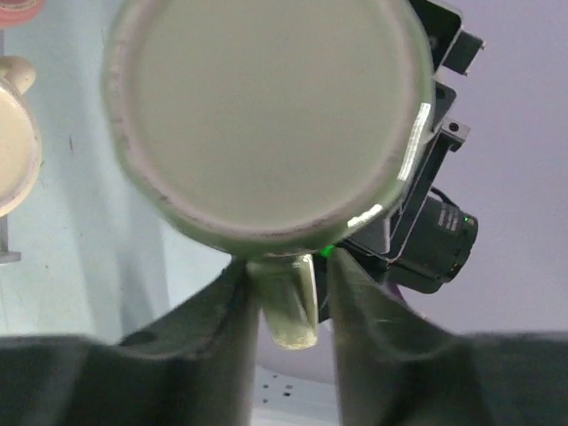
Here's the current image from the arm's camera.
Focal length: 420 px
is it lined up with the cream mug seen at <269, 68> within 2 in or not No
